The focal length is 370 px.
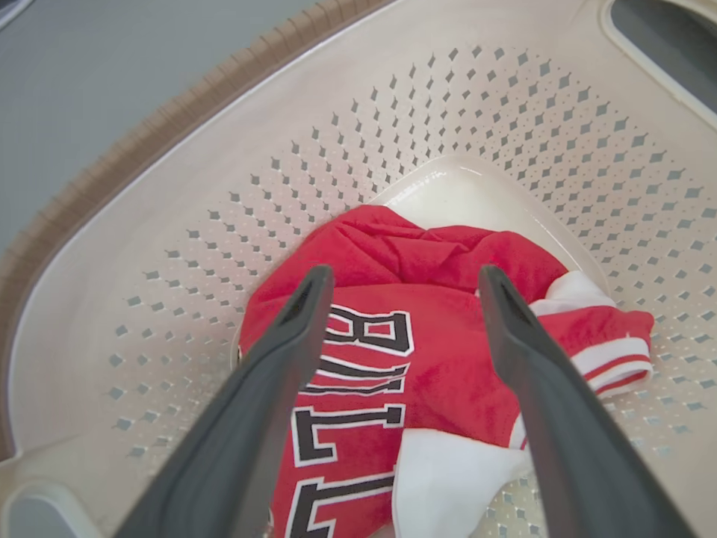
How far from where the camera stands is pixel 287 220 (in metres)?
0.206

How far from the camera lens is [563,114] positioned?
0.632 ft

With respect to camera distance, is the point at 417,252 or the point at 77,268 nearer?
the point at 77,268

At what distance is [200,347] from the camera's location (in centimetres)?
18.4

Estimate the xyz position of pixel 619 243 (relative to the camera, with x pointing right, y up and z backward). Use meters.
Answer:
(0.164, 0.016, -0.211)

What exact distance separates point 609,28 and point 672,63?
0.108ft

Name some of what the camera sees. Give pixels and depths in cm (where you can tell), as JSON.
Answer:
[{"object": "basket", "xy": [514, 112], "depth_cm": 21.1}, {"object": "clothing", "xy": [439, 373]}]

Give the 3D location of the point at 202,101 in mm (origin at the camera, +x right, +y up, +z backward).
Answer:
(-53, 57, -126)

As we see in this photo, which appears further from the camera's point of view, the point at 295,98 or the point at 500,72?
the point at 500,72

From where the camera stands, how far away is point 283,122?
15.5 centimetres

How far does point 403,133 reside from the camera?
0.722 ft

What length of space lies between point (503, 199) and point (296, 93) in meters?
0.166

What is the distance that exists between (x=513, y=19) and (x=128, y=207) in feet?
0.621

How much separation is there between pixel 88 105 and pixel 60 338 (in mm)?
232

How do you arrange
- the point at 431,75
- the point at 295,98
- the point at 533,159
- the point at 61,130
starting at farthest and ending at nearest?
the point at 61,130 → the point at 533,159 → the point at 431,75 → the point at 295,98

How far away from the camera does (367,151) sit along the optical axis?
21.2 cm

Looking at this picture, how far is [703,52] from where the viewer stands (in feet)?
0.433

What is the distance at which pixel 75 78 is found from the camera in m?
0.274
